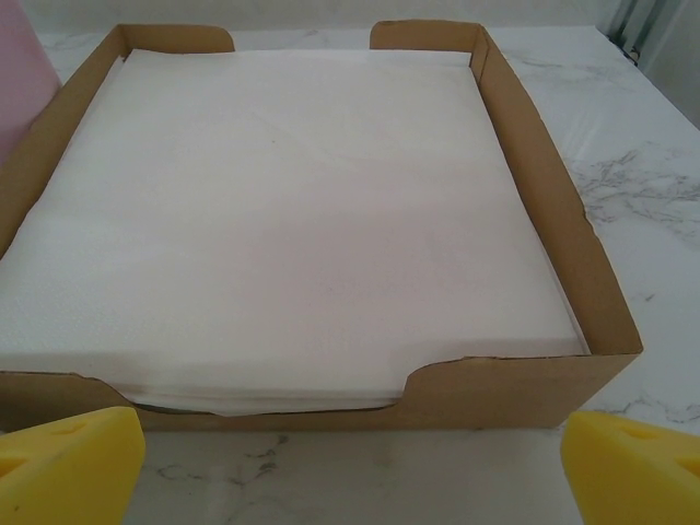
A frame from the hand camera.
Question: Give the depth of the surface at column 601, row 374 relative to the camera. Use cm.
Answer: 12.1 cm

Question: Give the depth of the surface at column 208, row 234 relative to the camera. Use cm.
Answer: 15.7 cm

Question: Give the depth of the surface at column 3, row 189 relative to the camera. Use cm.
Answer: 15.7 cm

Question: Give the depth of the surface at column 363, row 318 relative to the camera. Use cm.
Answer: 13.9 cm

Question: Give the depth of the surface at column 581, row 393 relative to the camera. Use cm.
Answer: 13.1 cm

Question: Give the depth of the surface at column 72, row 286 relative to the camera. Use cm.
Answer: 13.8 cm

